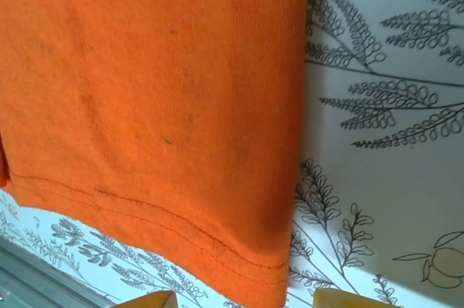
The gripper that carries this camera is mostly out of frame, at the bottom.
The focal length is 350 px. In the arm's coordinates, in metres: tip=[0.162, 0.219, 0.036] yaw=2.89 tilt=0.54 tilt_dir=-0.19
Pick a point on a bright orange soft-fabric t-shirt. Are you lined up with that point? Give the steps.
Bright orange soft-fabric t-shirt: at (130, 94)
Going straight down, the gripper lands at: (275, 264)
Error right in the image ≈ -0.056 m
Error up in the image ≈ 0.046 m
Image right, in the arm's axes = (cos(yaw), sin(yaw)) = (cos(2.89), sin(2.89)) = (-0.969, 0.249)
Image up, in the arm's axes = (-sin(yaw), cos(yaw)) = (-0.249, -0.969)
Move = error right * image right + error up * image up = -0.056 * (-0.969, 0.249) + 0.046 * (-0.249, -0.969) = (0.043, -0.059) m
Target = tip + move = (0.162, 0.219) + (0.043, -0.059) = (0.205, 0.160) m
Distance to move = sqrt(0.043^2 + (-0.059)^2) = 0.073 m
Lined up (within 0.02 m)? 0.073 >= 0.02, so no
